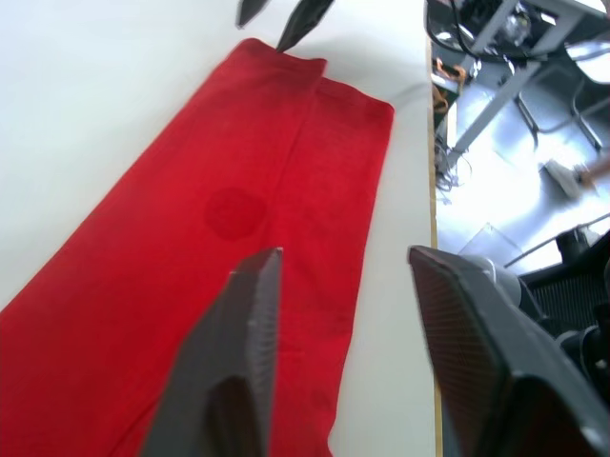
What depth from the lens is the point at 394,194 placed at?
0.886 ft

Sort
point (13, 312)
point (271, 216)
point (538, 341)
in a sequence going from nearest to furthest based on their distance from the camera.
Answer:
point (538, 341), point (13, 312), point (271, 216)

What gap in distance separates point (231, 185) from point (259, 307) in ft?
0.567

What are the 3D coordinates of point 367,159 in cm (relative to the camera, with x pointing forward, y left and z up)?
(28.1, -4.7, 5.1)

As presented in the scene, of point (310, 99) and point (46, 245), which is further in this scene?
point (310, 99)

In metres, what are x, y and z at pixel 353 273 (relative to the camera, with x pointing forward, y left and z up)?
(0.215, -0.027, -0.026)

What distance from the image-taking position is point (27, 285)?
17.1 cm

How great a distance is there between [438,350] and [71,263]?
175mm

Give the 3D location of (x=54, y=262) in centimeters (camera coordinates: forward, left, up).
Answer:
(18.0, 12.1, -1.7)

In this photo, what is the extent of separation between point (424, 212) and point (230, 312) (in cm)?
22.5

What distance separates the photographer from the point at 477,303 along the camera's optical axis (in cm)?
6.6

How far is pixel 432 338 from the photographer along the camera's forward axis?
0.279ft

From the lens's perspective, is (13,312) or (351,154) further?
(351,154)

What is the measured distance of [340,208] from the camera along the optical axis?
0.801ft

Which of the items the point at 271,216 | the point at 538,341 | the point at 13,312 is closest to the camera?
the point at 538,341

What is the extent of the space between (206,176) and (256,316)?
0.181 metres

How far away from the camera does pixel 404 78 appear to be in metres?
0.371

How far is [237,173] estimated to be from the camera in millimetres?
239

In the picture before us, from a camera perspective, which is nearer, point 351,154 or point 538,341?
point 538,341

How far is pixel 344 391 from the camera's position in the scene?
175 mm

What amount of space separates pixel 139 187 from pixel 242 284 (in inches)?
6.71

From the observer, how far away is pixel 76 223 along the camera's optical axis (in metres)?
0.200

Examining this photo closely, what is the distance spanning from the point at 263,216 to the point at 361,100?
0.161 meters
